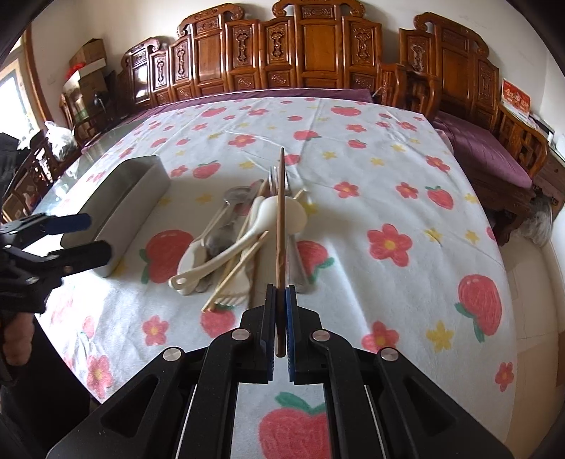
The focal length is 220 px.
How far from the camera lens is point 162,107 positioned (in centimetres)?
126.4

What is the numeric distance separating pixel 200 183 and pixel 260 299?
21.8 cm

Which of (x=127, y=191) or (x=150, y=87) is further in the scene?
(x=150, y=87)

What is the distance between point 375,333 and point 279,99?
0.653 metres

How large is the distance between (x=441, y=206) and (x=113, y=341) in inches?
18.07

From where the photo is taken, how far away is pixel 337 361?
2.45 inches

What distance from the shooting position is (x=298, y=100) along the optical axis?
0.568m

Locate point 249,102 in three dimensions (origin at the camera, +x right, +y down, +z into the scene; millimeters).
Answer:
(-100, -393, 594)

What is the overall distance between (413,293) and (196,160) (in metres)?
0.405

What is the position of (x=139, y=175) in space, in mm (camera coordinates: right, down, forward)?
(-276, -107, 351)

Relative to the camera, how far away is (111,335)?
0.172 metres

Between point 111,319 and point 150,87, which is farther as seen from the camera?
point 150,87

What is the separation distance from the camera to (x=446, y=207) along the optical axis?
0.255 metres

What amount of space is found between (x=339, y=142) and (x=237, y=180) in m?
0.202

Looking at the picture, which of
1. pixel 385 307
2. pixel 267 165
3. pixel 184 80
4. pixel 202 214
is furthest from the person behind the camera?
pixel 184 80

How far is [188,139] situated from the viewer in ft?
1.494

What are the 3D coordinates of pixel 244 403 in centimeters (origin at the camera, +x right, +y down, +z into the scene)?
(-3.1, 14.1, 13.5)

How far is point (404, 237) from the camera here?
0.229m

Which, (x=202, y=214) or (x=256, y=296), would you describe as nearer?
(x=256, y=296)

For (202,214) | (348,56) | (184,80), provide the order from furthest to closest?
(184,80) > (348,56) > (202,214)

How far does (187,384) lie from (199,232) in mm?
218

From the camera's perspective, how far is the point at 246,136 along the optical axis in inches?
16.57

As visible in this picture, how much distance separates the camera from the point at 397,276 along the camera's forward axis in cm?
19.9
